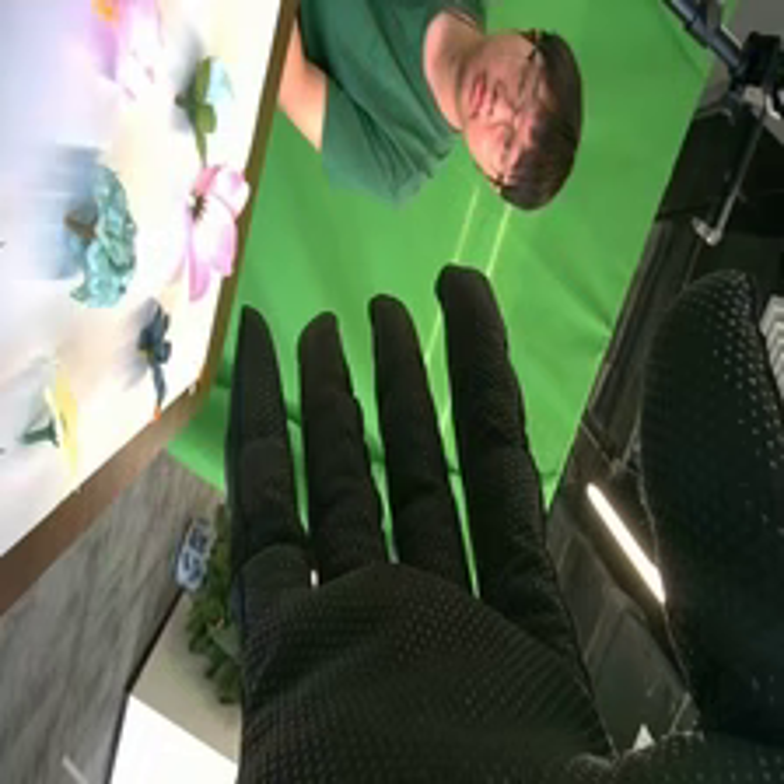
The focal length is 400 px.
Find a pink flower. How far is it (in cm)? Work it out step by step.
Location: (218, 194)
Opposite edges: (191, 230), (235, 239)
Apparent size = √((235 - 191)² + (239 - 230)²) = 45 px
True size ≈ 3.7 cm
Depth = focal length · true size / apparent size = 400 · 3.7 / 45 = 32.9 cm
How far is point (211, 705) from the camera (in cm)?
256.4
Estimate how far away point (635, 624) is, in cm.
202.8
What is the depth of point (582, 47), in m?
1.26
